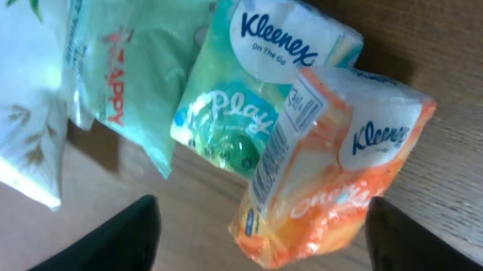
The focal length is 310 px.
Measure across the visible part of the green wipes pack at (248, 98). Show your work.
True size ≈ 7.3 cm
Edges: (213, 163), (302, 2)
Size in the image = √((302 - 213)² + (163 - 2)²) = 184 px
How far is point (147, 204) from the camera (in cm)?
8.8
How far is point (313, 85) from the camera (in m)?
0.086
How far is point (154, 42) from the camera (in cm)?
12.2
